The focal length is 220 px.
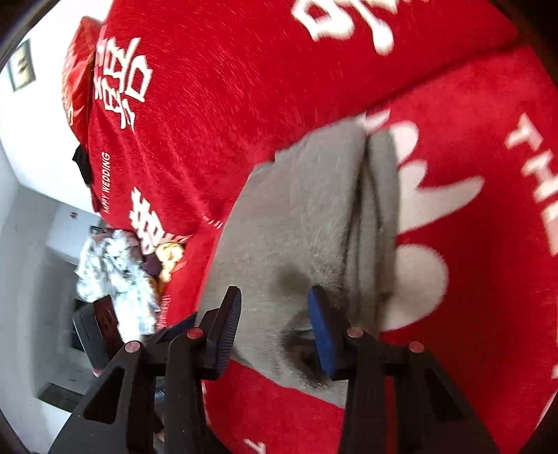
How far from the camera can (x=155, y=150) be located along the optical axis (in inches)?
15.08

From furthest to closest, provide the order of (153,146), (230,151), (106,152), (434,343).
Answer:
1. (106,152)
2. (153,146)
3. (230,151)
4. (434,343)

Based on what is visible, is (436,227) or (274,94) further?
(274,94)

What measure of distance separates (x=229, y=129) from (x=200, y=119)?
0.060m

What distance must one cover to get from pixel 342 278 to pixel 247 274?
0.327 ft

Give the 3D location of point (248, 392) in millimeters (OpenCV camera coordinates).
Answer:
(-27, 166, 187)

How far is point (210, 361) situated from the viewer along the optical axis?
0.067 metres

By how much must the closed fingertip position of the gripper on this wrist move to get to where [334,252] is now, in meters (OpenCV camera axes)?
(0.041, -0.026, 0.014)

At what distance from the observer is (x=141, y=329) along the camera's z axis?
2.683 ft

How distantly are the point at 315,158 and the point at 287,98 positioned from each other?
99 millimetres

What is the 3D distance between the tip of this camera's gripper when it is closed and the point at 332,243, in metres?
0.055

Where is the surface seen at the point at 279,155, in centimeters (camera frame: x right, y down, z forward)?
(0.9, -11.8, 29.3)

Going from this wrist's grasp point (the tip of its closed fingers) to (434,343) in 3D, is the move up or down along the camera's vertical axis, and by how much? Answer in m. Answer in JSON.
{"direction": "down", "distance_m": 0.023}

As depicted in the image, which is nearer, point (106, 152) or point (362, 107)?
point (362, 107)

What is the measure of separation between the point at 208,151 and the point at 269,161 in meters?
0.109

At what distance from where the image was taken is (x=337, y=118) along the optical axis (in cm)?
23.3

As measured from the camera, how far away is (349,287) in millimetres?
131

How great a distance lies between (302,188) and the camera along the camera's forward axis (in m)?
0.197

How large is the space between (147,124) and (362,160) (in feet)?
1.336

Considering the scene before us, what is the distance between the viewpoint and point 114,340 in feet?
0.481

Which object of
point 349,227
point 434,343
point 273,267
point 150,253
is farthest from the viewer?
point 150,253

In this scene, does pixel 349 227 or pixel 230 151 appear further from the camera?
pixel 230 151

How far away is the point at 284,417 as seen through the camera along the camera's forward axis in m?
0.136

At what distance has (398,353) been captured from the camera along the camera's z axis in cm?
6.5

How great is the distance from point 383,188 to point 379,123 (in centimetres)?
10.7

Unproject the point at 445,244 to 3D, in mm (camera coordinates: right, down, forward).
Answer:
(107, 4, 102)

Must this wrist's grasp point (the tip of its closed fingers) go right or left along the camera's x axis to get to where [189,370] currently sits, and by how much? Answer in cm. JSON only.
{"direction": "left", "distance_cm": 2.9}
